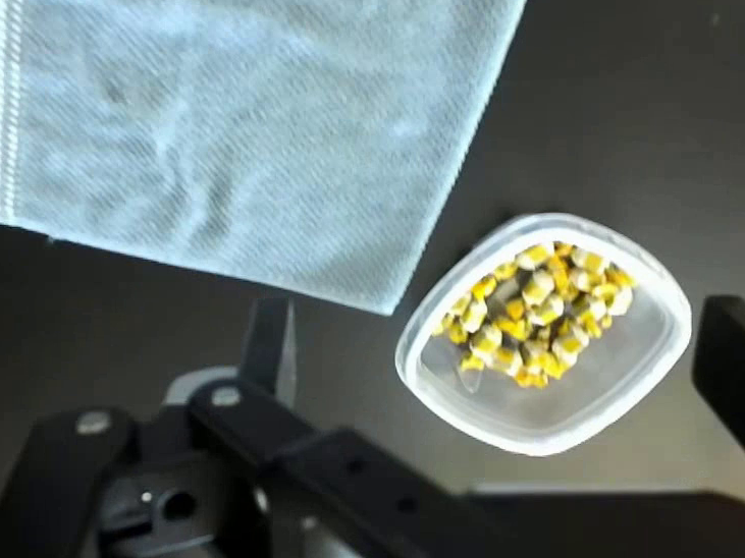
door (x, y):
No door visible.
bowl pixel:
(542, 333)
